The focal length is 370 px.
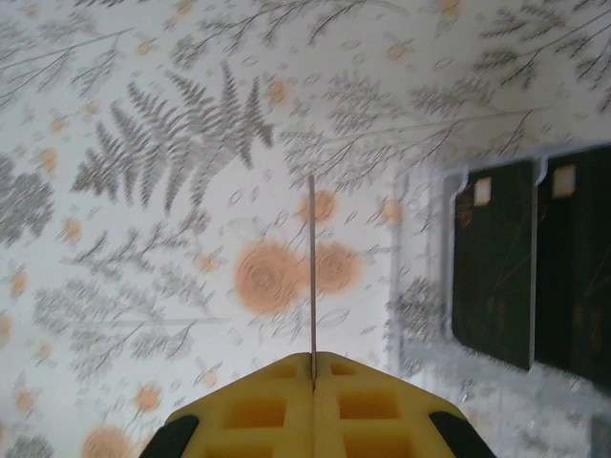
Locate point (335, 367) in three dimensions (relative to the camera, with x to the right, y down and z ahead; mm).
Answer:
(6, 30, 81)

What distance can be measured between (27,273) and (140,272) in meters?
0.098

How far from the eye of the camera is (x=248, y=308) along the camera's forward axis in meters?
0.242

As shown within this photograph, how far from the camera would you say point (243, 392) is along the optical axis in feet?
0.233

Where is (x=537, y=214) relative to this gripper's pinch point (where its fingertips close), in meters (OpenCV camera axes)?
(0.095, -0.042, 0.062)

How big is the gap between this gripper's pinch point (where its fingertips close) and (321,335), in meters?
0.142

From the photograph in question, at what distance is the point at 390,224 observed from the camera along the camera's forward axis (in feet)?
0.740

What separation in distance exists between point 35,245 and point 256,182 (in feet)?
0.591

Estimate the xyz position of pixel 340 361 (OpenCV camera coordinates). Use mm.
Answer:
(7, 30, 83)

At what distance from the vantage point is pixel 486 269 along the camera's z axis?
6.62 inches

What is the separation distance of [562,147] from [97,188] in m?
0.303

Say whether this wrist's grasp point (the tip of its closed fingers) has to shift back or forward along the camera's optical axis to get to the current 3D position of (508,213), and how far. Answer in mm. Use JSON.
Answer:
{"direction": "forward", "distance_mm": 65}

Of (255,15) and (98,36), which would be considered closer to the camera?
(255,15)

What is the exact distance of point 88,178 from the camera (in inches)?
10.67

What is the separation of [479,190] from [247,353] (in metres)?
0.169

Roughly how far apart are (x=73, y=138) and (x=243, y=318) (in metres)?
0.186

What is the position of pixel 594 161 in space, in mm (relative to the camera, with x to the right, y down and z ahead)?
(107, -25, 138)

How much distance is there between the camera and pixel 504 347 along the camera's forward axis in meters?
0.158

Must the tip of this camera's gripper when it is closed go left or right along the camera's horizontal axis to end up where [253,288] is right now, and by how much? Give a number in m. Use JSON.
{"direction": "left", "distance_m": 0.037}

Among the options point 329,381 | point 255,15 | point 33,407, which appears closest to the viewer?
point 329,381

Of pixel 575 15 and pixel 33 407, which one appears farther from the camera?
pixel 33 407

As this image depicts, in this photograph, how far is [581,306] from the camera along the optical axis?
13.7cm

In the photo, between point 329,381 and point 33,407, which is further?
point 33,407

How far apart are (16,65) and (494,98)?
0.348m

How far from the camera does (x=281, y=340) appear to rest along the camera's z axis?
0.237 metres

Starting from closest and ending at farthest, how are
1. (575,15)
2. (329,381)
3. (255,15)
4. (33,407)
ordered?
(329,381) → (575,15) → (255,15) → (33,407)

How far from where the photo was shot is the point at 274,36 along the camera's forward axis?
0.246 meters
